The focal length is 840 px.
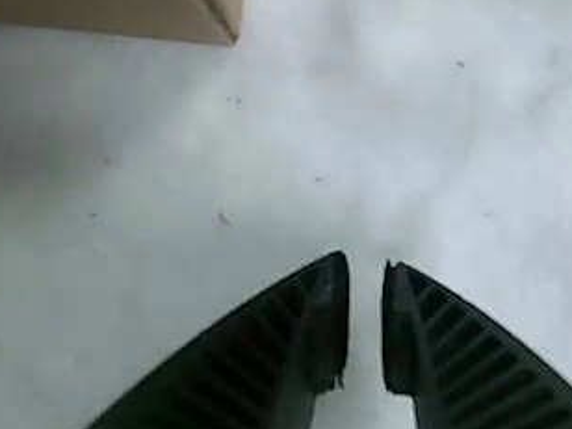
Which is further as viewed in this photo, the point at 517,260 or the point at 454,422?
the point at 517,260

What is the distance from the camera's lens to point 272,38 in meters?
0.16

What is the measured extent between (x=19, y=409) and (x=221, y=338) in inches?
2.33

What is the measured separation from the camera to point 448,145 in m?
0.15

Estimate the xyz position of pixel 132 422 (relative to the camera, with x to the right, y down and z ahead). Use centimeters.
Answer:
(-1.7, 2.4, 10.1)

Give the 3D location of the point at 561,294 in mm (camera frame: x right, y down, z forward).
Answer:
(50, 15, 149)

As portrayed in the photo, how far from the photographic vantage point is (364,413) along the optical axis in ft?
0.50

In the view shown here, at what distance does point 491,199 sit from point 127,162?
6.7 cm

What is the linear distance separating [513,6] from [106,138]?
7.9cm

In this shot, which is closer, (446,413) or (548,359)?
(446,413)

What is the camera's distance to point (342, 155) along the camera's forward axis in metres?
0.15

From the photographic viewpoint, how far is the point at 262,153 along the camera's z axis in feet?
0.51

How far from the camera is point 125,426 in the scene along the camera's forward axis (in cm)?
10.0

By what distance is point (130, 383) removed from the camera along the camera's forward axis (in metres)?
0.15

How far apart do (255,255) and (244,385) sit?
0.05 m

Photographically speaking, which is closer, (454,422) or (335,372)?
(454,422)

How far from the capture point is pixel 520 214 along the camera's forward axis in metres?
0.15

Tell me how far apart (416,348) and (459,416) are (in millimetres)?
16

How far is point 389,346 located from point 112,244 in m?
0.06

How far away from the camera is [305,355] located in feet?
0.38

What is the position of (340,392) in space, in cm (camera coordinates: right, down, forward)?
(1.0, 3.2, 15.2)
